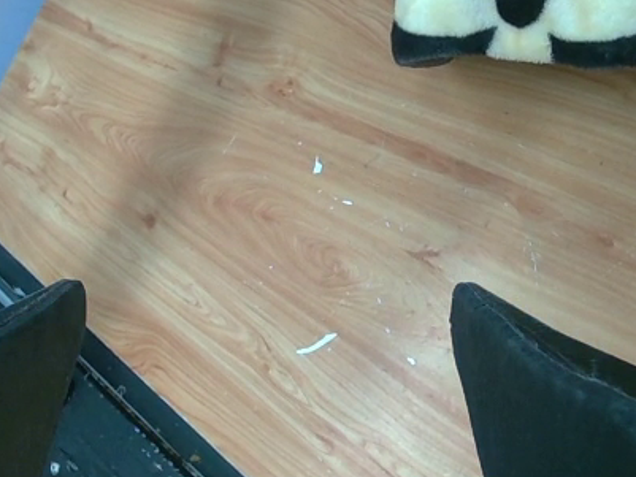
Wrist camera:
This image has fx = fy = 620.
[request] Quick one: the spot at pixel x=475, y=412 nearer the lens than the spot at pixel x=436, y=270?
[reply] Yes.
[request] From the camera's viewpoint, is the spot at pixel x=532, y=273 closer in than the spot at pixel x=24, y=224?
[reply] Yes.
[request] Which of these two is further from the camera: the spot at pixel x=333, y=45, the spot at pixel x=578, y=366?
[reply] spot at pixel x=333, y=45
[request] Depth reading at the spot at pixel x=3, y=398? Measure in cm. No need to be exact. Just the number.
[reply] 11
